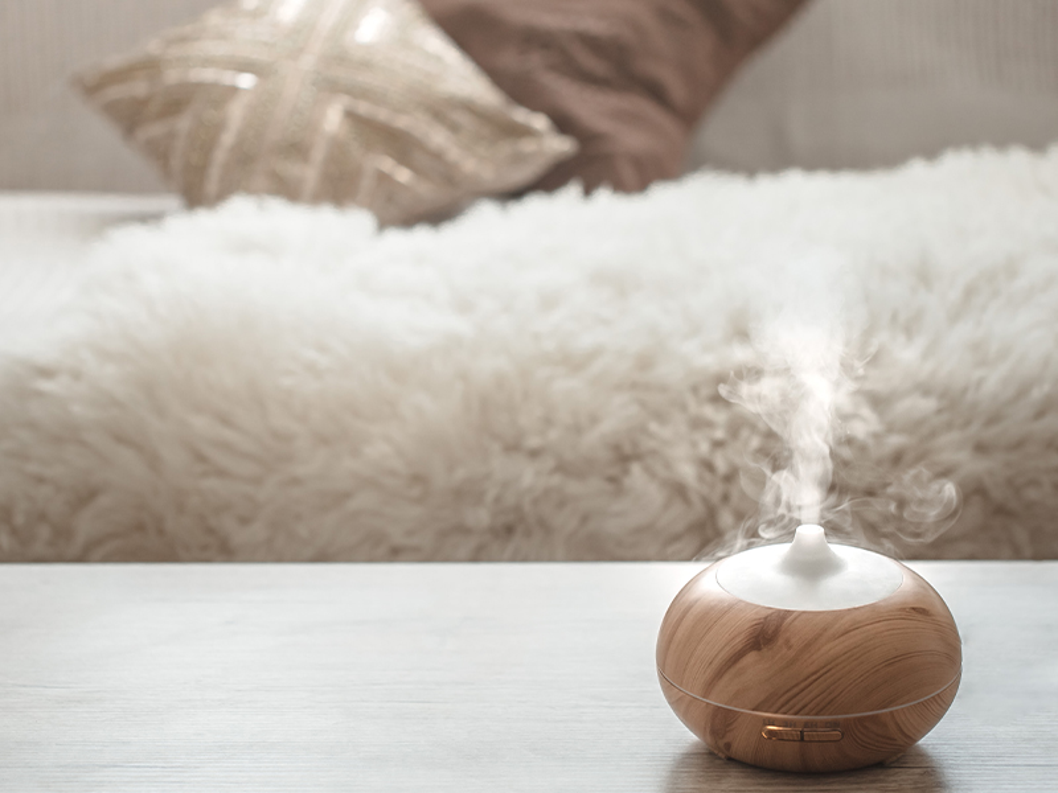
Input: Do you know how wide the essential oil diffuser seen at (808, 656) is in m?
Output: About 0.163 m
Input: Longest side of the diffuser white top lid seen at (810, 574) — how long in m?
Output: About 0.103 m
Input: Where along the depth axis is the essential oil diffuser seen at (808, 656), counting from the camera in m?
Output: About 0.824 m
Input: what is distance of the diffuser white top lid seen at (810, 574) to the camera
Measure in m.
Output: About 0.863 m
